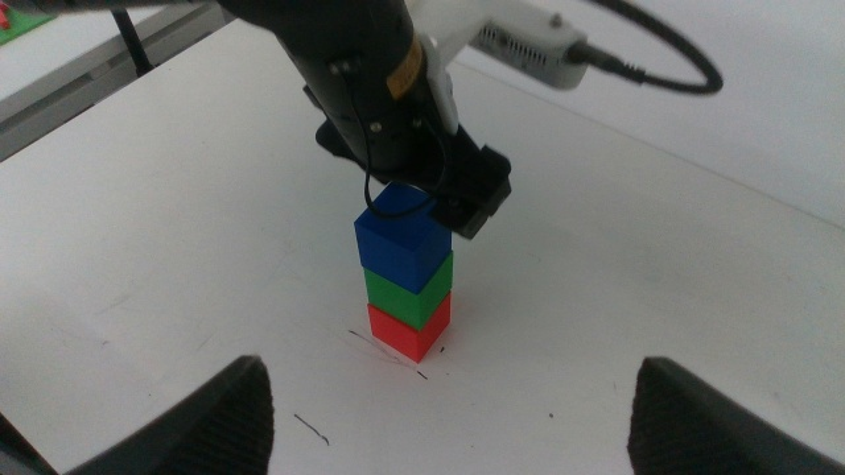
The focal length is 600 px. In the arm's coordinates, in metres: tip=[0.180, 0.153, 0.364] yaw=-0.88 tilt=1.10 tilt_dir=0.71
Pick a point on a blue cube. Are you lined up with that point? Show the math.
Blue cube: at (400, 247)
Spot straight below the gripper: below the image
Gap right in the image ≈ -0.028 m
Gap up in the image ≈ 0.202 m
Image right, in the arm's axes = (cos(yaw), sin(yaw)) = (cos(-0.88), sin(-0.88)) = (0.637, -0.771)
Image up, in the arm's axes = (-sin(yaw), cos(yaw)) = (0.771, 0.637)
Move = gap right × image right + gap up × image up = -0.028 × (0.637, -0.771) + 0.202 × (0.771, 0.637) = (0.138, 0.150) m
Target = tip + move = (0.180, 0.153) + (0.138, 0.150) = (0.318, 0.303) m
Length of the move = √(0.138² + 0.150²) = 0.204 m
Lined up (within 0.02 m)? 0.204 ≥ 0.02, so no
